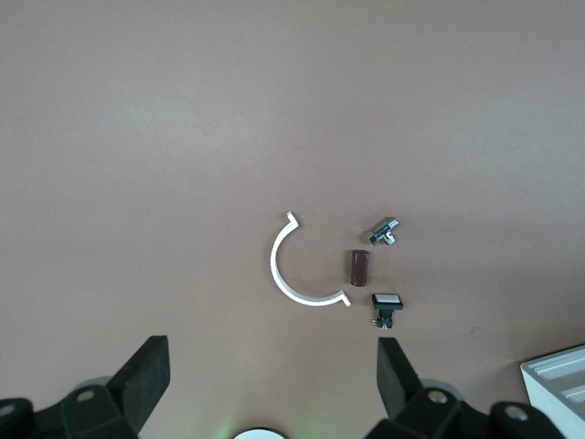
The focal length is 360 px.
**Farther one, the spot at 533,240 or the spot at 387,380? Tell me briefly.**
I'd go with the spot at 533,240.

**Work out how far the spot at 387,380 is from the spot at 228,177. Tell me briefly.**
Somewhere around 53.4 cm.

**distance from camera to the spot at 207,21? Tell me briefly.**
It's 58.3 cm away.

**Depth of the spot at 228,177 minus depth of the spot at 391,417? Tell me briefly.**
It's 49.5 cm farther away.

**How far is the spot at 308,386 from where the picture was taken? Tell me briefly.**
69.2 cm or so.

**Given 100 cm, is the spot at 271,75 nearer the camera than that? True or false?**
True.

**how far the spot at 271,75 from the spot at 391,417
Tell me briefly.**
About 56.9 cm, straight-line.

